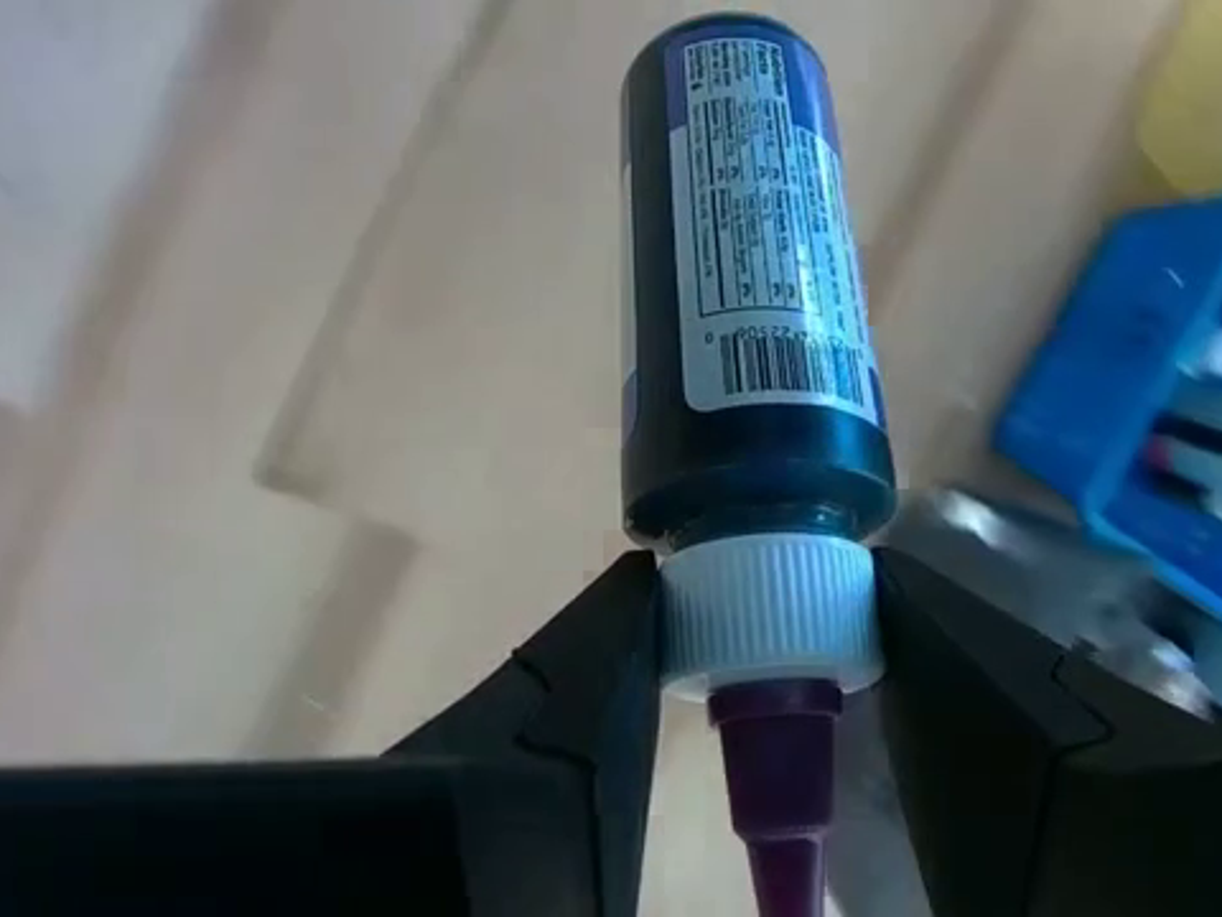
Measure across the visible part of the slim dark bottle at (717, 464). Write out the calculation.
True size ≈ 3.3 cm
Endpoints: (622, 464), (892, 464)
Apparent size = 892 - 622 = 270 px
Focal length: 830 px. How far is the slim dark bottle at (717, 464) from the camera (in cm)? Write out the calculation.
Depth = focal length · true size / apparent size = 830 · 3.3 / 270 = 10.1 cm
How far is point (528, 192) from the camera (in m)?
0.20
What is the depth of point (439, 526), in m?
0.21
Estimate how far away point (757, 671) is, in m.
0.09
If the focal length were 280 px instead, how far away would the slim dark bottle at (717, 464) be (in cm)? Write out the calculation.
Depth = focal length · true size / apparent size = 280 · 3.3 / 270 = 3.4 cm
